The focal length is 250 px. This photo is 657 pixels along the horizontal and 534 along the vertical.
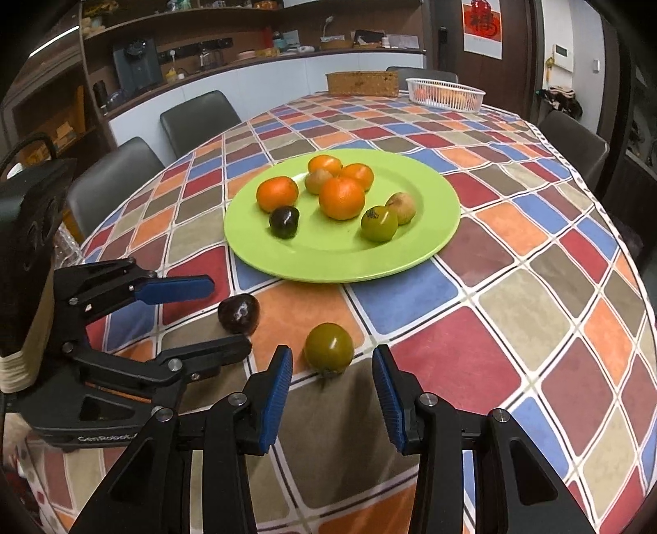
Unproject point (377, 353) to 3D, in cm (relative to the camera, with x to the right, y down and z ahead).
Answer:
(2.1, 3.2, 11.2)

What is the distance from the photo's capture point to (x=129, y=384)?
0.266 feet

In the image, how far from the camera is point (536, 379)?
113mm

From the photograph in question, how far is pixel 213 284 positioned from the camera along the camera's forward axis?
169 millimetres

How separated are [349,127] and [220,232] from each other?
1.129ft

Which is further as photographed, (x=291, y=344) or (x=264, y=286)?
(x=264, y=286)

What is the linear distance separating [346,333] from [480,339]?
8.8 cm

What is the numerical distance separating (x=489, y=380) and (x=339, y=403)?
0.294 feet

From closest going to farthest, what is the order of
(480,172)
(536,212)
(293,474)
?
1. (293,474)
2. (536,212)
3. (480,172)

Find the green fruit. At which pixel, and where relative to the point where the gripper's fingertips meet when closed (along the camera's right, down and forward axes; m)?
[329, 348], offset (-0.003, -0.004, -0.006)

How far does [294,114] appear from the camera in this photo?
1.892 ft

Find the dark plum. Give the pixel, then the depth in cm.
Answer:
(238, 313), 14.7 cm

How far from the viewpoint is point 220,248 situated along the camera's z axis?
22.1 centimetres

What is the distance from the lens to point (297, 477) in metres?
0.101

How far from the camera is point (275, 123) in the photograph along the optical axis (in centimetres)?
53.2

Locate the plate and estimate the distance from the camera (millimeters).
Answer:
[427, 242], 171 millimeters

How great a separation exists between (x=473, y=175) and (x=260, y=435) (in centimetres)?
34.8

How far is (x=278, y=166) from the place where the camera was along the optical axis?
0.278 meters

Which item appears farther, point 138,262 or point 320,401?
point 138,262

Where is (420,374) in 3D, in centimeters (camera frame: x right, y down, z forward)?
(5.0, 5.1, 13.1)
